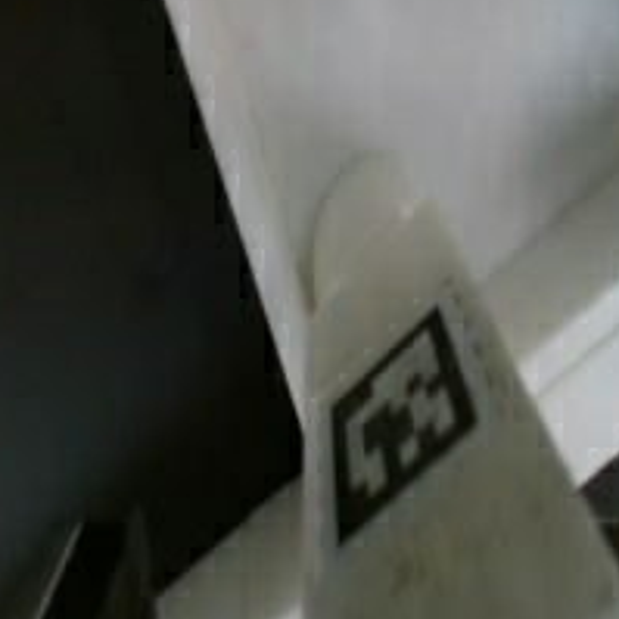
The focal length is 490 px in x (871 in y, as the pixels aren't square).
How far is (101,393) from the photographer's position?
142 millimetres

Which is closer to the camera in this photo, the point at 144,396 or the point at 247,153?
the point at 247,153

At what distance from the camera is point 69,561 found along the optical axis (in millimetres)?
73

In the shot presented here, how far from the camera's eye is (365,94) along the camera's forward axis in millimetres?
129

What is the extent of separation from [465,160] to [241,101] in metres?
0.063

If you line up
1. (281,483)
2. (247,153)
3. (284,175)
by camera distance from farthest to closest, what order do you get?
(281,483) → (284,175) → (247,153)

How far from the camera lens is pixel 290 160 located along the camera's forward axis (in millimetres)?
131

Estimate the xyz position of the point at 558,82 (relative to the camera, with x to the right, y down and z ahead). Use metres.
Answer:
(0.069, -0.035, 0.134)

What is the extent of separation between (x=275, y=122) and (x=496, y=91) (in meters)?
0.060

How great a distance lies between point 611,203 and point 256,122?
0.318 feet

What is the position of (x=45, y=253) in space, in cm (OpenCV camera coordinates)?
(-7.0, -0.8, 13.2)

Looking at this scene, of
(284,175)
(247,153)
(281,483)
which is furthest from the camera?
(281,483)

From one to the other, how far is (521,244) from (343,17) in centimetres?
6.6

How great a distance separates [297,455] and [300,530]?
0.015m

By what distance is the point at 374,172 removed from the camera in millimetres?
133

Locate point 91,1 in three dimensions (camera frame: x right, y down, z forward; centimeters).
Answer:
(-5.2, -4.2, 11.9)

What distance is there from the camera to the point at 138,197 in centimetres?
13.1

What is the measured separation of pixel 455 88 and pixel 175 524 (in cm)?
11.1

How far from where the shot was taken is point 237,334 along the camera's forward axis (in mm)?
143

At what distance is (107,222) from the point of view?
131mm

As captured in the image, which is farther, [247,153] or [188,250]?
[188,250]

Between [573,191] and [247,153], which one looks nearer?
[247,153]

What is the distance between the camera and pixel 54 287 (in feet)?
0.440
